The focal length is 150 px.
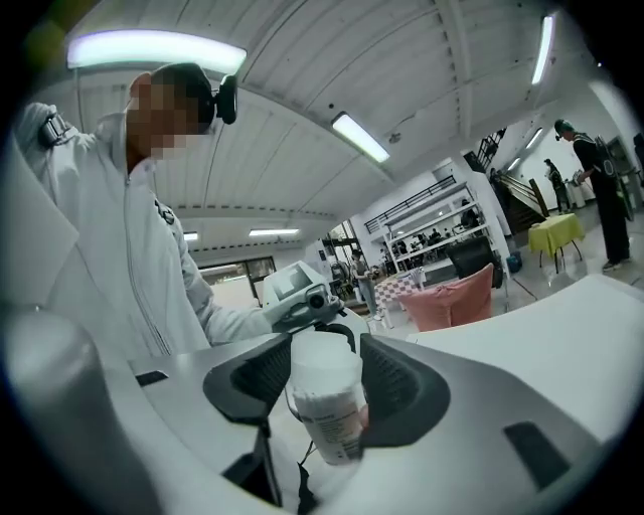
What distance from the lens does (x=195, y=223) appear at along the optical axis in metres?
2.48

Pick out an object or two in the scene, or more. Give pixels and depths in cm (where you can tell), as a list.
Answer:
- lid [324, 362]
- pink chair [459, 297]: 70.7 cm

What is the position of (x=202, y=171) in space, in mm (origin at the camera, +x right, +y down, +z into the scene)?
(-1677, -1190, 1551)

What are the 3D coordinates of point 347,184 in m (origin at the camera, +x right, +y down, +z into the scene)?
(0.478, -1.693, 3.223)

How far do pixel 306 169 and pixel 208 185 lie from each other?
159.2 cm

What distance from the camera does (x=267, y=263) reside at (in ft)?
17.05

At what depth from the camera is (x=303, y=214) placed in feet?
12.76

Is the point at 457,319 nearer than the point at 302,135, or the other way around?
the point at 457,319

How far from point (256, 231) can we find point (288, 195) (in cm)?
105.1

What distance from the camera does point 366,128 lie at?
1.82 metres

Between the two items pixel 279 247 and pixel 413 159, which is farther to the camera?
pixel 279 247

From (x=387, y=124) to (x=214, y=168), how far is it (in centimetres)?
261.9

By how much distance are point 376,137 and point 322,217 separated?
2636 mm

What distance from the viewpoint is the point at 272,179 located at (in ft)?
7.59

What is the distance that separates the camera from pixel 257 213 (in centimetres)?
294.6

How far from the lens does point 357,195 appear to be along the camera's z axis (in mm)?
3901

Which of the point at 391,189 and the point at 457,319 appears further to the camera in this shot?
the point at 391,189

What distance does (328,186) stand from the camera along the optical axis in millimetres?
3085
